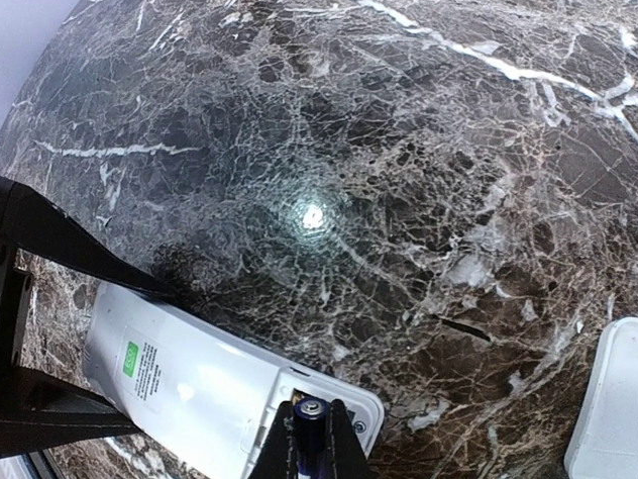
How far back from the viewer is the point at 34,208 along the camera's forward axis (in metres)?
0.092

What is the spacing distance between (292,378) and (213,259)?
0.214ft

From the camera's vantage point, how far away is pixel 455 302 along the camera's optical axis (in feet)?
0.347

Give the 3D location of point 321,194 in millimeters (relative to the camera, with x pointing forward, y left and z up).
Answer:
(133, -1, 17)

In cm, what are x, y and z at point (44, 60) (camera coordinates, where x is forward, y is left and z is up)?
(36.6, 42.1, 27.8)

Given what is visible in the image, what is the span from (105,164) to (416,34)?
20.2 cm

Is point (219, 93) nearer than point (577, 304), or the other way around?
point (577, 304)

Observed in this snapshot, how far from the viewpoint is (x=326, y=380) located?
0.107m

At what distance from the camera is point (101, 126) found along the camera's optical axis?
0.705 feet

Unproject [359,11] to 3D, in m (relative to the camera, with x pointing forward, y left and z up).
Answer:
(0.150, -0.022, 0.116)

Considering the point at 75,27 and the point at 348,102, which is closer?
the point at 348,102

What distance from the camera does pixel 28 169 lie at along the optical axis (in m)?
0.267

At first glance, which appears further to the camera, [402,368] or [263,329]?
[263,329]

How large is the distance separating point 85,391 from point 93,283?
70 millimetres

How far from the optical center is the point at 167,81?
19.3cm

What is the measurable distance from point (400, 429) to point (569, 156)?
0.113 m

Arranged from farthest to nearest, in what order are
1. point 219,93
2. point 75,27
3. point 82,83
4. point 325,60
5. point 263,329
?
point 75,27 > point 82,83 > point 219,93 > point 325,60 > point 263,329

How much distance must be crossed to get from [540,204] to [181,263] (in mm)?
150

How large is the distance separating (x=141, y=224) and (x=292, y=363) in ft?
0.369

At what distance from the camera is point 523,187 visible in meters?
0.105

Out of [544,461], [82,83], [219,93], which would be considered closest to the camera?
[544,461]

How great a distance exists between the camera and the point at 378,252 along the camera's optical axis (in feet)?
0.391

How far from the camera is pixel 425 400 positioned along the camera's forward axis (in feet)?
0.332
